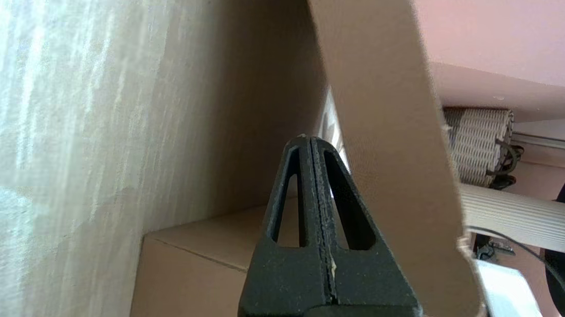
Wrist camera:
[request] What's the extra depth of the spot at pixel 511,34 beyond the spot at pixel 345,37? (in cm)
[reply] I'd say 49.0 centimeters.
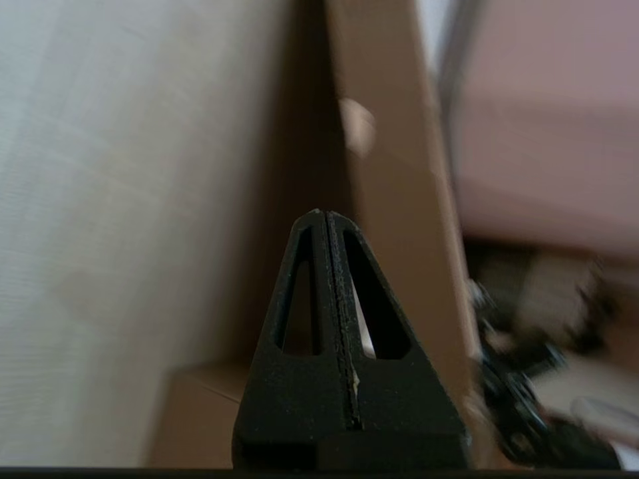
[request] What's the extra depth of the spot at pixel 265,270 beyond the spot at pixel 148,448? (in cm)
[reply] I'd say 7.4 centimeters.
